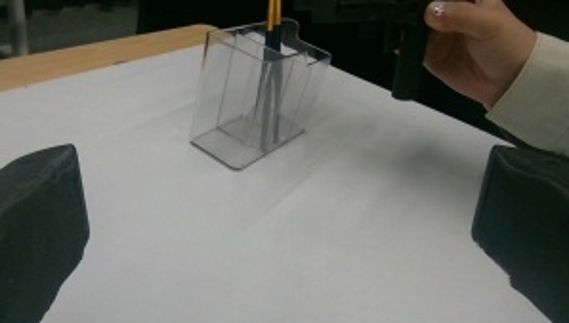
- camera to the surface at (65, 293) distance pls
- 21.9 centimeters
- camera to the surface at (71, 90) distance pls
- 39.9 centimeters
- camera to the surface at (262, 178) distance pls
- 36.2 centimeters
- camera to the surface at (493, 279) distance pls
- 33.3 centimeters
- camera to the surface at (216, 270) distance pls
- 26.3 centimeters
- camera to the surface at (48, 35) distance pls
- 200.4 centimeters
